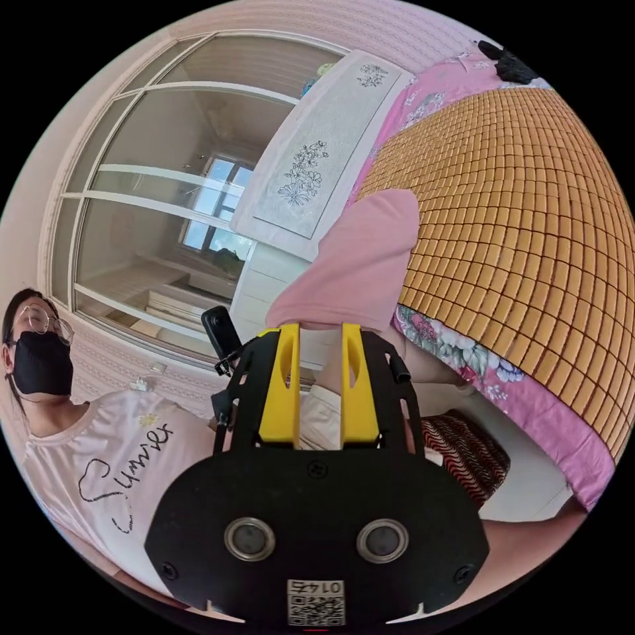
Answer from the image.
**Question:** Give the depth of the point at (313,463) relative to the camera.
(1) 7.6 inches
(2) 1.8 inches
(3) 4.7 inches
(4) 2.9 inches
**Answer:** 2

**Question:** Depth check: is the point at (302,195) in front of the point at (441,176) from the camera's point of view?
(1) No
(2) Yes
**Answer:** 1

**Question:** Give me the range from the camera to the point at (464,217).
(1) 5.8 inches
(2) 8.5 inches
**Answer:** 2

